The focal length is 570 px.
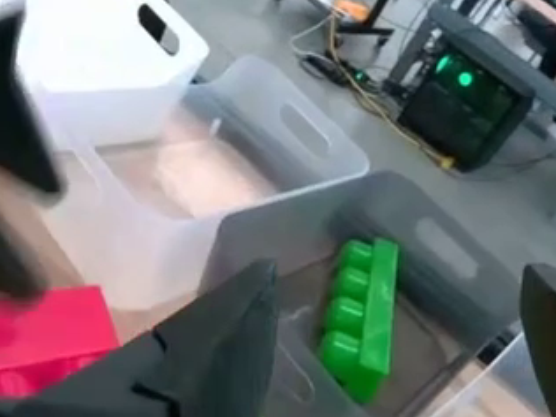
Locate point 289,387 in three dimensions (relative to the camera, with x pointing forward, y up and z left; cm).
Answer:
(27.5, -8.5, -0.6)

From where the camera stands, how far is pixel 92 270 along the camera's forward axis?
0.336m

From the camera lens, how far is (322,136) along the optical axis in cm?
43.7

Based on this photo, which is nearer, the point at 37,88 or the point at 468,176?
the point at 37,88

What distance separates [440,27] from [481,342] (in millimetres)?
2703

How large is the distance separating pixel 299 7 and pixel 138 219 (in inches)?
133.89

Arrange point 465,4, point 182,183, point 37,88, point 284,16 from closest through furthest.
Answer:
1. point 37,88
2. point 182,183
3. point 465,4
4. point 284,16

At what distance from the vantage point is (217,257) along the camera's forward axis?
0.986ft

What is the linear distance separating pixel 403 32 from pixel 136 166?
3430 millimetres

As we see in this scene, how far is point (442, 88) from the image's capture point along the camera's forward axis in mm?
2764

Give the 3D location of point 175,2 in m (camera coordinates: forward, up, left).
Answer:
(2.771, 0.984, 0.483)

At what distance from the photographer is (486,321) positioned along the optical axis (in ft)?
1.326

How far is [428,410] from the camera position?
0.364 meters

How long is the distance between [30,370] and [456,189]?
2547 millimetres

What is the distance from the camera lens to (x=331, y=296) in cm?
39.4

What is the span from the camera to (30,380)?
0.261 meters

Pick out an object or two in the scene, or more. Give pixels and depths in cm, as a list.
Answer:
- green brick [358, 315]: 36.2 cm

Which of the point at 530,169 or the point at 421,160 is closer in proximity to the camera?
the point at 421,160
